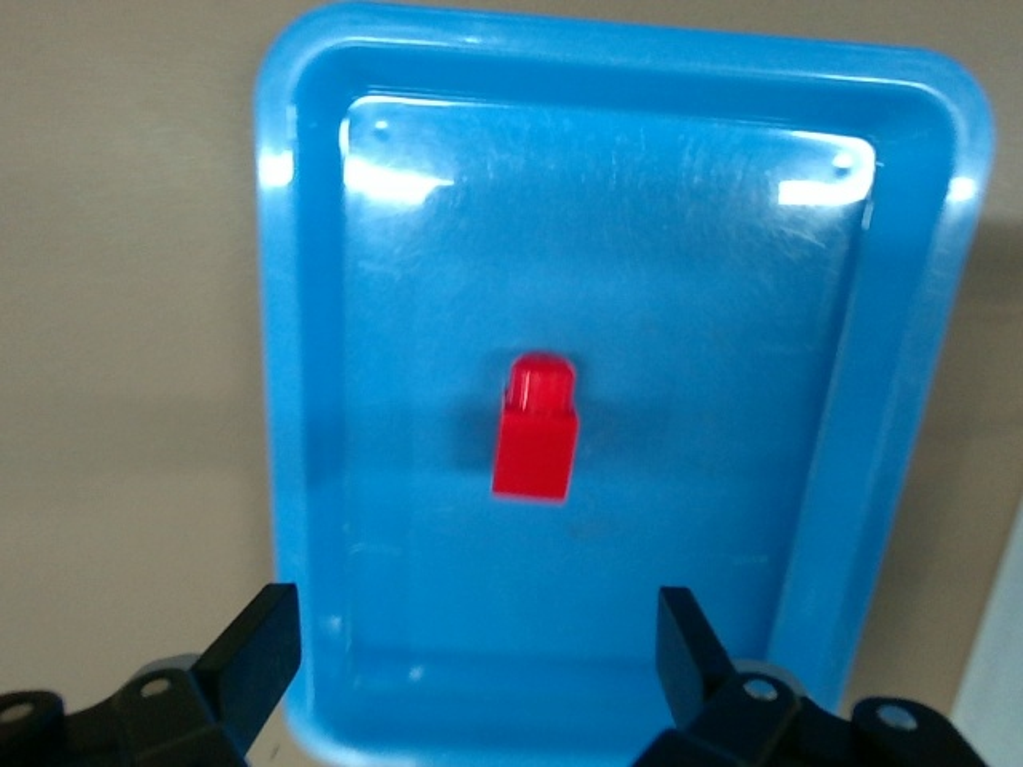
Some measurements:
(1) Can you estimate how wide the small red plastic block actually is? Roughly is fine. Don't use digits.
Solution: Three centimetres
(2) Can u tell how long the small red plastic block is
Roughly is fine. Don't use digits.
Solution: Six centimetres
(3) distance from the blue tray located at (723, 219) to the small red plastic block located at (537, 432)? Roughly is fine. Don't use digits.
Solution: Twelve centimetres
